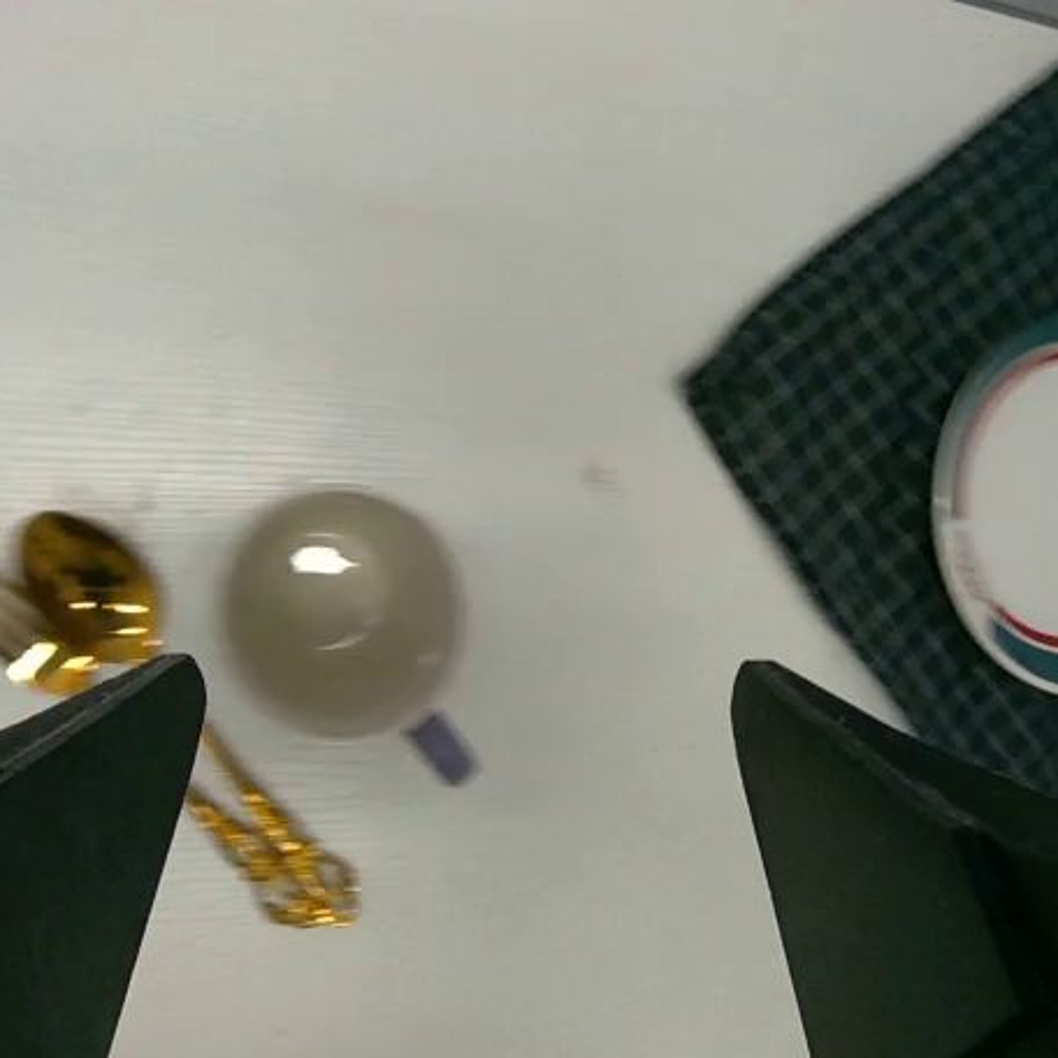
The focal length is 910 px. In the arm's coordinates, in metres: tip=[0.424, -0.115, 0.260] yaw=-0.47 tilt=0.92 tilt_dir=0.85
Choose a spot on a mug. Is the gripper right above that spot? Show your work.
Mug: at (342, 613)
Where the gripper would land: (339, 622)
Offset right in the image ≈ 0.001 m
Offset up in the image ≈ 0.003 m
Image right, in the arm's axes = (cos(yaw), sin(yaw)) = (cos(-0.47), sin(-0.47)) = (0.892, -0.453)
Image up, in the arm's axes = (-sin(yaw), cos(yaw)) = (0.453, 0.892)
Move = offset right × image right + offset up × image up = 0.001 × (0.892, -0.453) + 0.003 × (0.453, 0.892) = (0.002, 0.002) m
Target = tip + move = (0.424, -0.115) + (0.002, 0.002) = (0.426, -0.113) m
Distance to move = √(0.002² + 0.002²) = 0.003 m
Lined up (within 0.02 m)? 0.003 < 0.02, so yes
